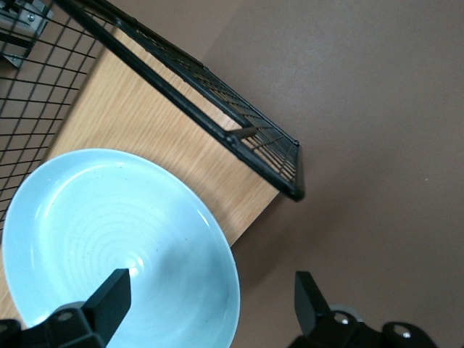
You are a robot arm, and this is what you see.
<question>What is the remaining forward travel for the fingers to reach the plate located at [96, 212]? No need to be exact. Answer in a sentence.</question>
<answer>Moving straight along its axis, the tool tip reaches the level of the plate located at [96, 212] after 5 cm.</answer>
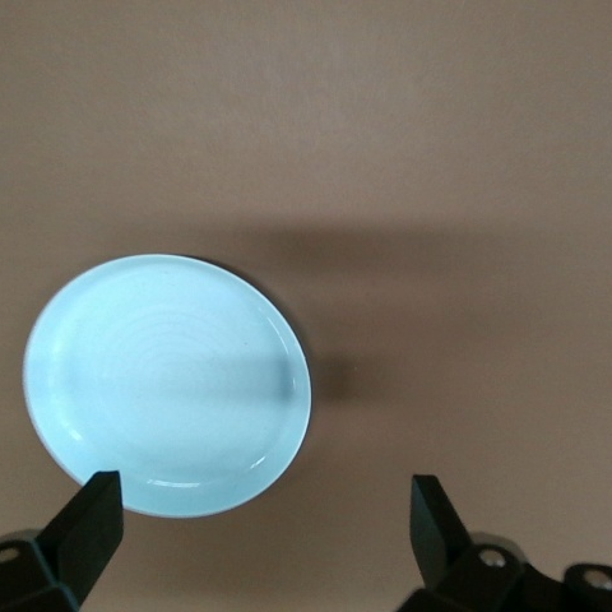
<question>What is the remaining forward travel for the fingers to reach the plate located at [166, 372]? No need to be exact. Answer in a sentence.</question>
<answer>Moving straight along its axis, the tool tip reaches the level of the plate located at [166, 372] after 17 cm.</answer>
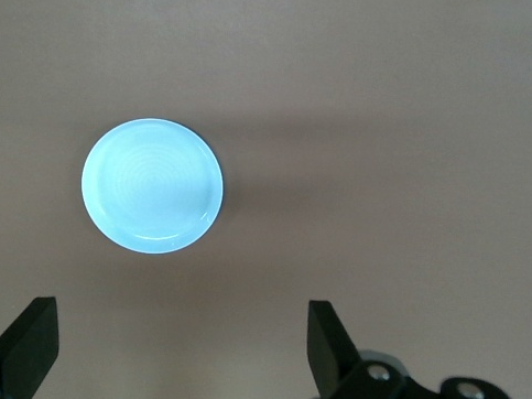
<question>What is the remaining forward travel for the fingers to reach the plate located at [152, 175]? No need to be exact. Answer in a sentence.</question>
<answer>Moving straight along its axis, the tool tip reaches the level of the plate located at [152, 175] after 41 cm.</answer>
